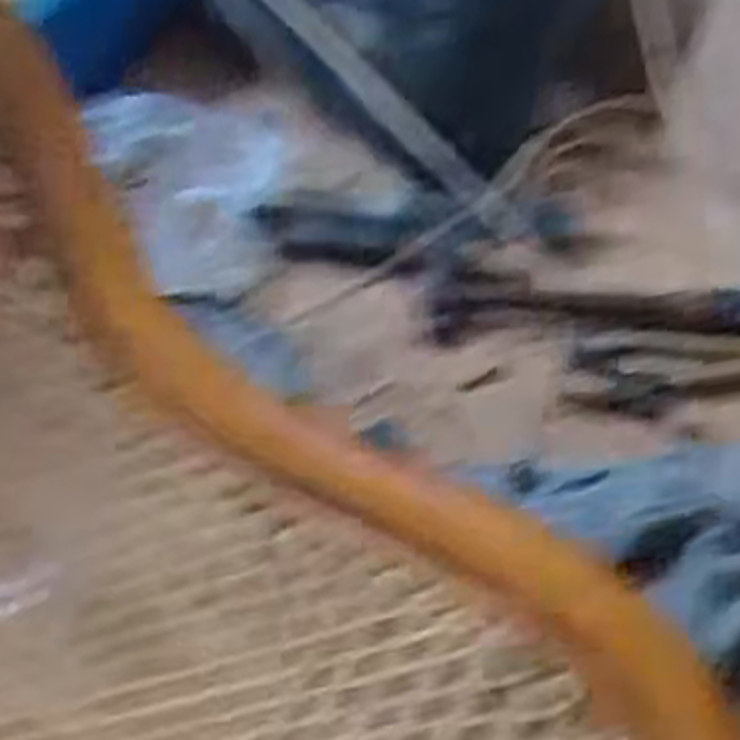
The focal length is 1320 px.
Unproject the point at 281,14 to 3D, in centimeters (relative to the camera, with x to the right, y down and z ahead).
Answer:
(-4.7, -18.8, 69.3)

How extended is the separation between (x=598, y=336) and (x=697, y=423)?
0.07m

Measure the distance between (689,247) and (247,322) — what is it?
0.833 feet

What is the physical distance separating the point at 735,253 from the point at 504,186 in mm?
136

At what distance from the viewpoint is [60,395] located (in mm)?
515

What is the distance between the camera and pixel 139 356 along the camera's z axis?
1.680 feet

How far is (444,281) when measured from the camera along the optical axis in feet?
2.30

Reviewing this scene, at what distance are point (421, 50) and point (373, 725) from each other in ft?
1.31

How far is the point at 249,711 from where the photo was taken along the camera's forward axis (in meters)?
0.48

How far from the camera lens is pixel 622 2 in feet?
2.48

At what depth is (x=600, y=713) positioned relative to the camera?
0.44 m

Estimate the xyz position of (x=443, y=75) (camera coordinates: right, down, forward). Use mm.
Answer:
(39, -164, 744)

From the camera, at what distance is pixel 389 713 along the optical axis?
464mm

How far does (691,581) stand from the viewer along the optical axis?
0.48 m

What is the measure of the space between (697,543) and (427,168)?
0.30 m

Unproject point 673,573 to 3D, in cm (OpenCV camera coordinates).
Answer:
(10.5, 7.1, 48.2)

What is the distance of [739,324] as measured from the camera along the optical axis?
2.280ft
